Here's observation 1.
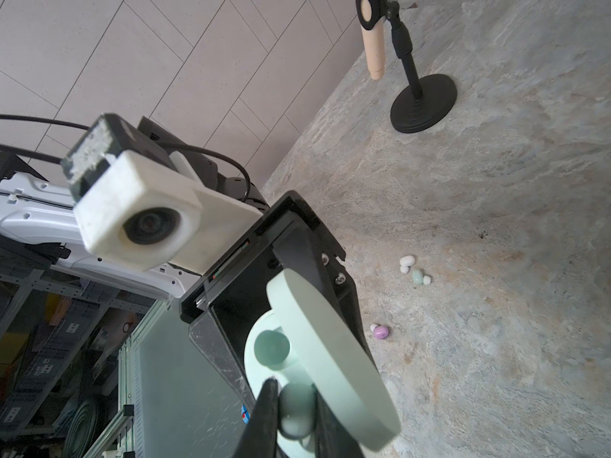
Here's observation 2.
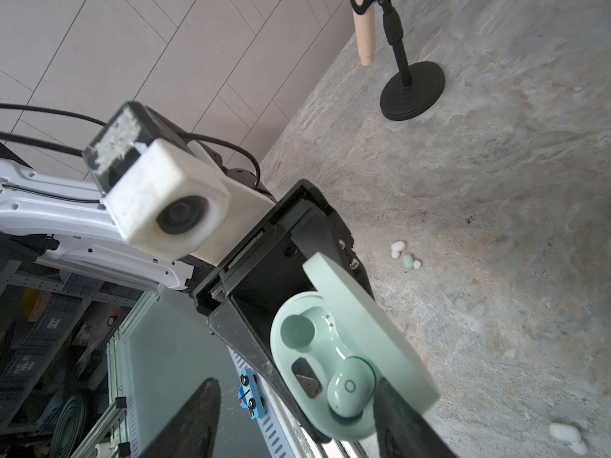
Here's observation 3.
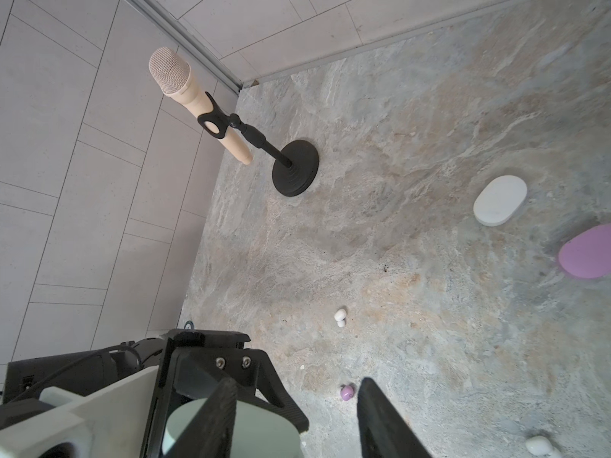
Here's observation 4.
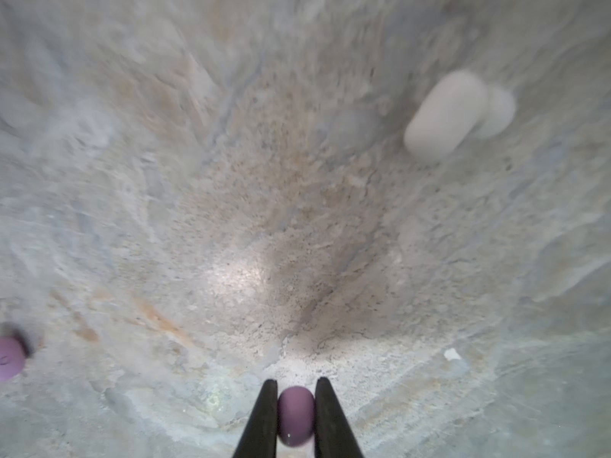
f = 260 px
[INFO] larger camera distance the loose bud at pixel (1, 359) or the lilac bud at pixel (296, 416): loose bud
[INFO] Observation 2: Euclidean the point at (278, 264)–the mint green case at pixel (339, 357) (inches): 2.4
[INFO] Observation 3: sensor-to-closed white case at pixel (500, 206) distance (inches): 12.7
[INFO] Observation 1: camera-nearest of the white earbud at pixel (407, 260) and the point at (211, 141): white earbud at pixel (407, 260)
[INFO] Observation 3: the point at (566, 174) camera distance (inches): 12.5
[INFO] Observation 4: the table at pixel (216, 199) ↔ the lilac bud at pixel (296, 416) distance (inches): 2.8
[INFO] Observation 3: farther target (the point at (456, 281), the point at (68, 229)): point at (68, 229)
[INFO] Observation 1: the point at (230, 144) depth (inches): 28.7
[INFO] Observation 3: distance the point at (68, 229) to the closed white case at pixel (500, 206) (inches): 31.4
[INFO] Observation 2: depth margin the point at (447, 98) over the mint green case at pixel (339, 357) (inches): 14.8
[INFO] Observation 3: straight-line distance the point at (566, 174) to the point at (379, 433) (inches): 15.4
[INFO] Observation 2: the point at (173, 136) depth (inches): 3.9
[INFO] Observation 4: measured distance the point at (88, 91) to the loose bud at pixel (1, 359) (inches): 5.1
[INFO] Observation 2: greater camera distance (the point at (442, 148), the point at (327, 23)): point at (327, 23)
